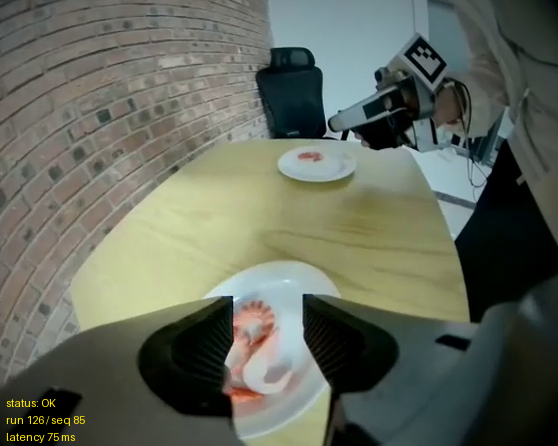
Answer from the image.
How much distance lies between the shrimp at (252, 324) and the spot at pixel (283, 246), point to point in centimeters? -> about 9.1 cm
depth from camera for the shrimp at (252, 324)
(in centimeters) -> about 12.8 cm
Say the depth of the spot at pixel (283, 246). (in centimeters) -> about 18.7 cm
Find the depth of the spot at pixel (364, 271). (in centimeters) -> about 15.2 cm
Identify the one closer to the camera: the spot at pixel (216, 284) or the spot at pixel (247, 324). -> the spot at pixel (247, 324)
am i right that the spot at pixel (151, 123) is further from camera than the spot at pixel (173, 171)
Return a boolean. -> false
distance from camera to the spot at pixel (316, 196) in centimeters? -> about 24.1 cm
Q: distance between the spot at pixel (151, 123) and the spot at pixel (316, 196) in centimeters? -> about 61.4 cm
